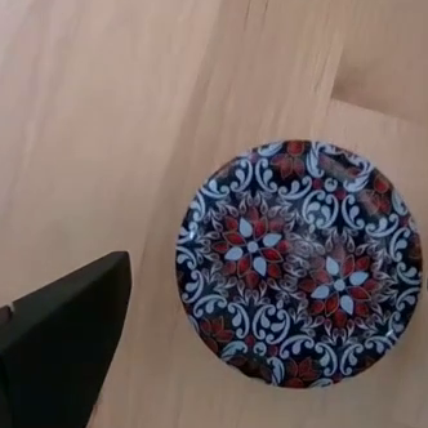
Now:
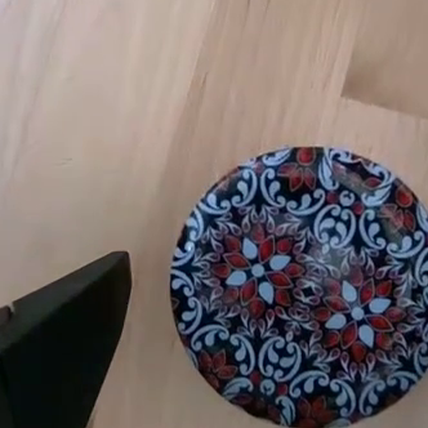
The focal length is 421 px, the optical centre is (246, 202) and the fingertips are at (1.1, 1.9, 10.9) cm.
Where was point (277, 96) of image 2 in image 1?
[273, 97]
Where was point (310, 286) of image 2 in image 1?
[298, 261]
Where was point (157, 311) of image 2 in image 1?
[163, 286]
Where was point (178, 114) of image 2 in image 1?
[183, 112]
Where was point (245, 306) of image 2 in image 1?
[241, 278]
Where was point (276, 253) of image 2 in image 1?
[269, 231]
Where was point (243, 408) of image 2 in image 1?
[238, 368]
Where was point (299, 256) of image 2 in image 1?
[289, 234]
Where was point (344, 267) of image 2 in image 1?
[328, 244]
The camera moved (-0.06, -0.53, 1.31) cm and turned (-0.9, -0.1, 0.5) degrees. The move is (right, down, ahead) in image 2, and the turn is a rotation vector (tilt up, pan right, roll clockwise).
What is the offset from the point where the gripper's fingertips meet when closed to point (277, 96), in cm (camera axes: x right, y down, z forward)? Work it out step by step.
Same point in image 1: (273, 97)
Lens distortion: small
With the camera's turn undone = (273, 97) rotated by (0.9, 0.1, -0.5) degrees = (273, 90)
Disparity in y = 90 − 96 = -6 px, too small to triangulate
Estimated depth ≈ 13.2 cm
Right of the camera = (x − centre x) × depth / focal length = (277 − 246) × 13.2 / 421 = 1.0 cm
Down from the camera = (y − centre y) × depth / focal length = (96 − 202) × 13.2 / 421 = -3.3 cm
Offset = (right, down, depth) − fingertips = (1.0, -3.3, 13.2) − (1.1, 1.9, 10.9) = (-0.1, -5.2, 2.3) cm
If I closed now, would that point be between the fingertips? no
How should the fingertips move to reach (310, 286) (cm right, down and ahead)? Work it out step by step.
Same point in image 1: (298, 261)
Lens distortion: small
With the camera's turn undone = (298, 261) rotated by (0.9, 0.1, -0.5) degrees = (299, 254)
Disparity in y = 254 − 286 = -32 px
Pixels from centre = 254 − 202 = 52 px
Depth = (focal length × move down − pixels from centre × move ahead) / disparity = (421 × (-0.53) − 52 × 1.31) / (-32) = (-223.13 − 68.12) / (-32) = -291.25 / (-32) = 9.1 cm
Right of the camera = (x − centre x) × depth / focal length = (310 − 246) × 9.1 / 421 = 1.4 cm
Down from the camera = (y − centre y) × depth / focal length = (286 − 202) × 9.1 / 421 = 1.8 cm
Offset = (right, down, depth) − fingertips = (1.4, 1.8, 9.1) − (1.1, 1.9, 10.9) = (0.3, -0.1, -1.8) cm
If I closed now, would that point be between the fingertips? yes
